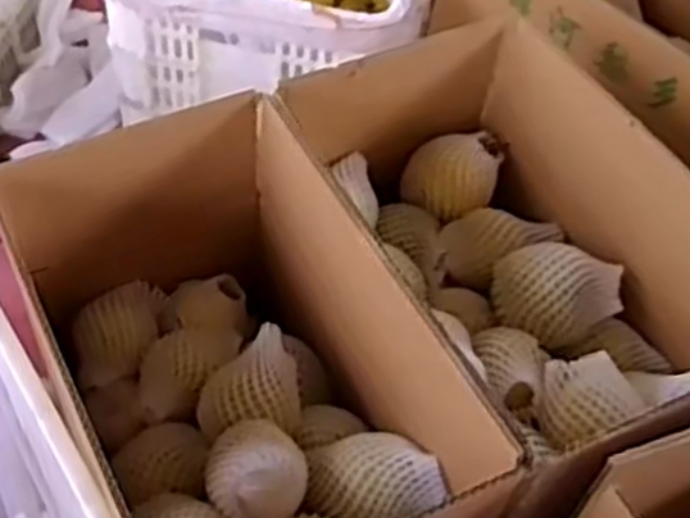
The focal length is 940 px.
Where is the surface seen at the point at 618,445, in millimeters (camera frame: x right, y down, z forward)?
(175, 123, 621)

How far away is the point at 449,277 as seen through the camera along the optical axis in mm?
916

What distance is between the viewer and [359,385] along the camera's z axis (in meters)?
0.831

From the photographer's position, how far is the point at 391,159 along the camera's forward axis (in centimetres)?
95.5

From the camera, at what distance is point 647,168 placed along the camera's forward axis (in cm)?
81.9

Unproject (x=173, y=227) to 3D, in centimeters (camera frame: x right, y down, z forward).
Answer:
(-16.5, -2.9, 88.9)

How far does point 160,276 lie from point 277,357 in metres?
0.176

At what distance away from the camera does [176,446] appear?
2.552ft

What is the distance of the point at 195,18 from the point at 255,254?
0.984ft

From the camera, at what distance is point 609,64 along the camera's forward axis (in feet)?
3.215

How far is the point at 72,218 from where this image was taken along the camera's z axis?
75.4 centimetres

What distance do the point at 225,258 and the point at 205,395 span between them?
18.4 cm

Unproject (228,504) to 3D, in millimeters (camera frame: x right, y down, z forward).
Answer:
(-87, 184, 679)

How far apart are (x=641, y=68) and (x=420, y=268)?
0.289 meters

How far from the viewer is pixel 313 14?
100.9 cm

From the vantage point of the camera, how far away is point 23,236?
0.727 m

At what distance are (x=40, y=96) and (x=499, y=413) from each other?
87.0cm

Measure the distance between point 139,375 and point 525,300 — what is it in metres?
0.350
